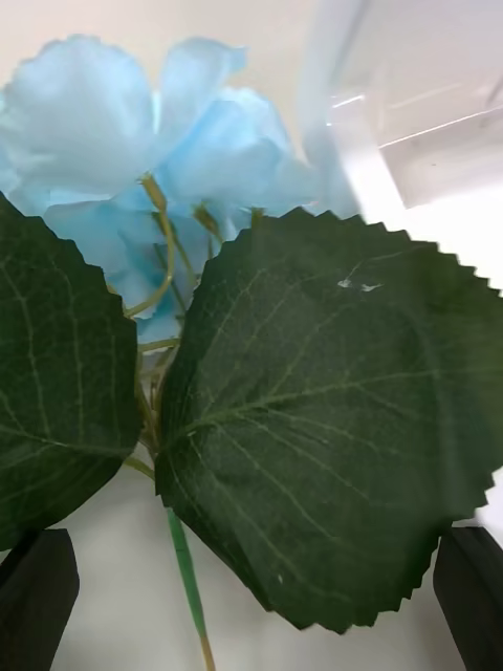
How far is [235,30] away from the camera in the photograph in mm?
172

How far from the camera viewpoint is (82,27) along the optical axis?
0.179 m

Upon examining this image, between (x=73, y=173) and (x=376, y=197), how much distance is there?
3.13 inches

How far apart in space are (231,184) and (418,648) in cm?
15.6

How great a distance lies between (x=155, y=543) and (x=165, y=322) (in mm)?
78

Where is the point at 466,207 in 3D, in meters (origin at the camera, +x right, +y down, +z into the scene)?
(0.081, -0.048, 0.151)

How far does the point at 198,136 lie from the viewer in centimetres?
10.2

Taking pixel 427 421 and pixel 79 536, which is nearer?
pixel 427 421

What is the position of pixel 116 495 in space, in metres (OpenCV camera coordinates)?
(-0.047, 0.057, 0.148)

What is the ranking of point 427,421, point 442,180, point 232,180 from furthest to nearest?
point 442,180
point 232,180
point 427,421

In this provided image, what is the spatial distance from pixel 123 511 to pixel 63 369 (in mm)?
79

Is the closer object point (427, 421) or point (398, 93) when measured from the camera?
point (427, 421)

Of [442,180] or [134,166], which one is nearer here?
[134,166]

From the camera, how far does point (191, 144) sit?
0.338 ft

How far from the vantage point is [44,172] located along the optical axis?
9.1 centimetres

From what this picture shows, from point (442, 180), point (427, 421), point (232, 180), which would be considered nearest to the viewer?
point (427, 421)

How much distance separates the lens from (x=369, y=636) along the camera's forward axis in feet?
0.439

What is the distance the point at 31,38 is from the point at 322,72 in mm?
129

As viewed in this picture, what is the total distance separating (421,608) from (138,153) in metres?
0.161

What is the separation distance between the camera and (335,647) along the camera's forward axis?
0.135 metres

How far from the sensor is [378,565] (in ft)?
0.250

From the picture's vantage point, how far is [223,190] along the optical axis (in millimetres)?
112

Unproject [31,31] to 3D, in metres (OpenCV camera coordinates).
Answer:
(-0.095, -0.135, 0.180)
